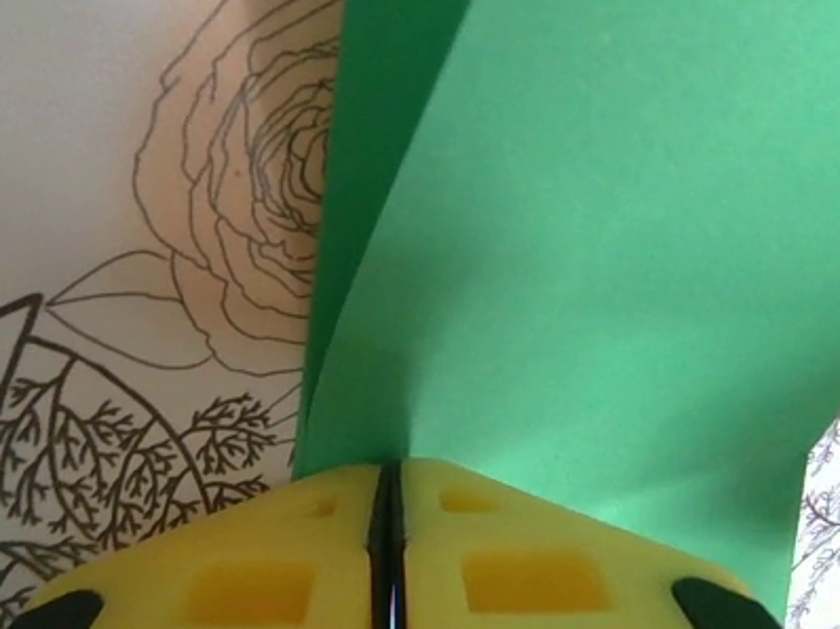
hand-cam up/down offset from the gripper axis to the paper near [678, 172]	Up 3 cm
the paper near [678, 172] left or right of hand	Right
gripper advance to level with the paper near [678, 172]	2 cm
